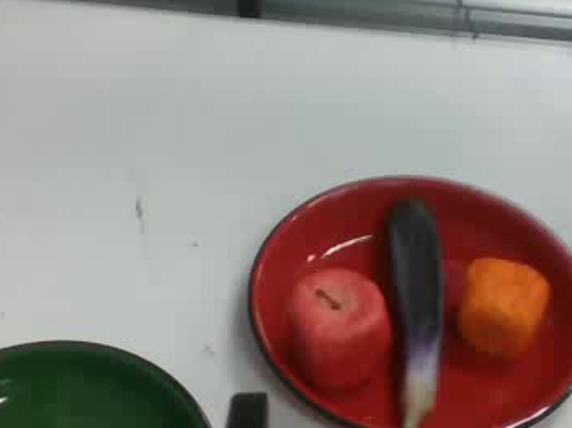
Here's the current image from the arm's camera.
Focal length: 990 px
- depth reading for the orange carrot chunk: 66.0 centimetres
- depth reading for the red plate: 67.4 centimetres
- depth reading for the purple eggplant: 69.0 centimetres
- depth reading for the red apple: 63.1 centimetres
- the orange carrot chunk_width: 5.7 centimetres
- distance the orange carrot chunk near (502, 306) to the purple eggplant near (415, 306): 6.2 centimetres
